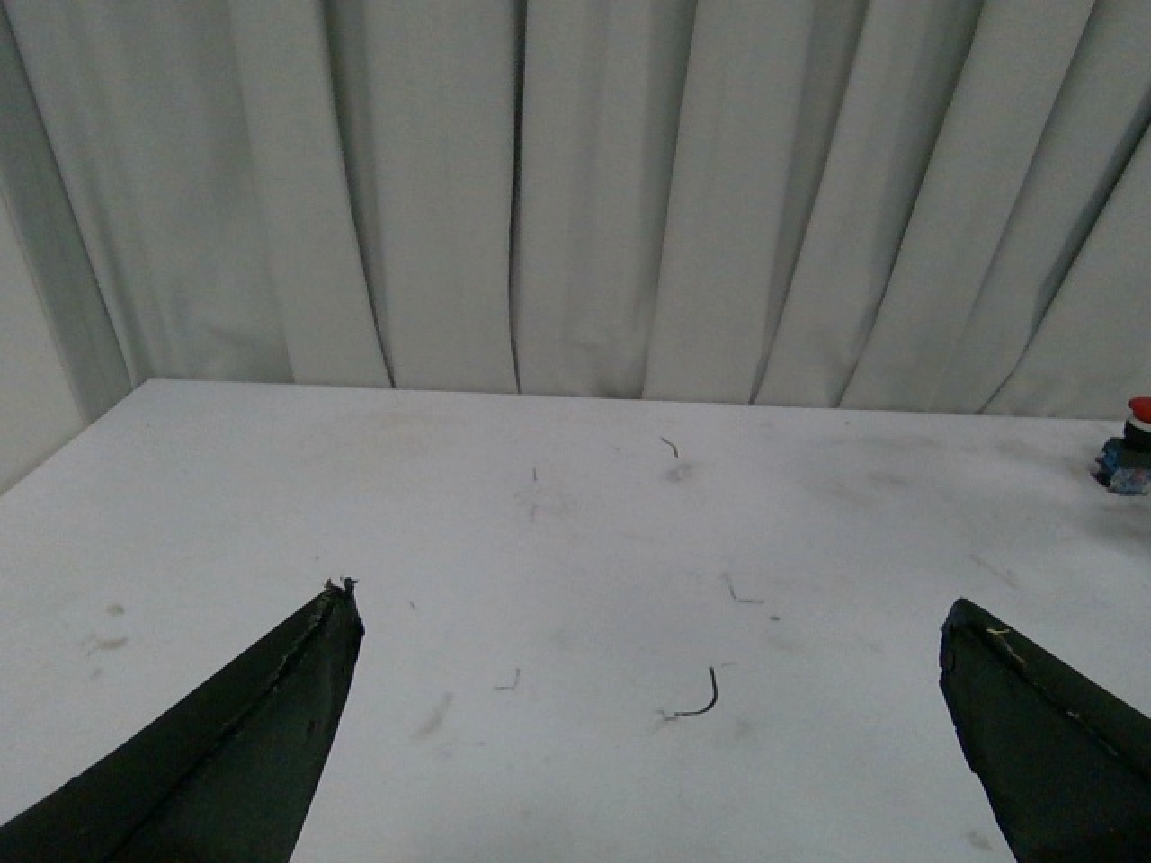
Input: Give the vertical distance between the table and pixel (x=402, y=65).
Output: Its height is 292 mm.
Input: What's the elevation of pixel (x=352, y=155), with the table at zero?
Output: It's 226 mm up.
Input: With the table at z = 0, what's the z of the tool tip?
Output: The tips are 261 mm up.
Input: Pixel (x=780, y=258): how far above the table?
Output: Its height is 154 mm.
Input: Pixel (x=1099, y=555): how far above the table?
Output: It's 0 mm up.
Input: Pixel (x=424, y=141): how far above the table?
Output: It's 240 mm up.
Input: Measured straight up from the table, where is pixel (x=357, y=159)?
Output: Its height is 222 mm.
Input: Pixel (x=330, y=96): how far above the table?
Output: It's 269 mm up.
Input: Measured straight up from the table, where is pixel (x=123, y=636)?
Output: It's 0 mm up.
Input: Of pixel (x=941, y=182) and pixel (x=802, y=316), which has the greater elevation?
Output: It's pixel (x=941, y=182).
